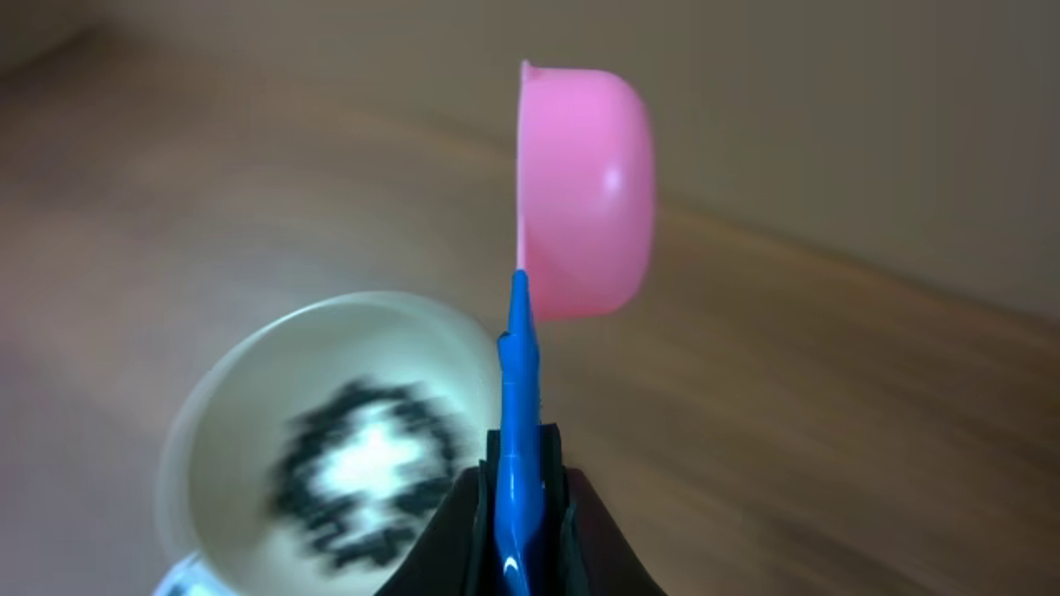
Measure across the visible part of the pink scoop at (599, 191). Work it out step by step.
Real span ≈ 3.3 cm
Endpoints: (517, 191), (655, 191)
Apparent span = 655 − 517 = 138 px
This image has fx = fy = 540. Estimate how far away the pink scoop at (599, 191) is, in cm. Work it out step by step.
Distance from the camera = focal length × real span ÷ apparent span = 540 × 3.3 ÷ 138 = 12.9 cm
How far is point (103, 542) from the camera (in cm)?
34.7
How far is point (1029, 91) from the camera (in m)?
0.302
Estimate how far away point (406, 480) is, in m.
0.319
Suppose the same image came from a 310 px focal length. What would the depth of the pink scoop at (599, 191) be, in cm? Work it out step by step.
Distance from the camera = focal length × real span ÷ apparent span = 310 × 3.3 ÷ 138 = 7.4 cm
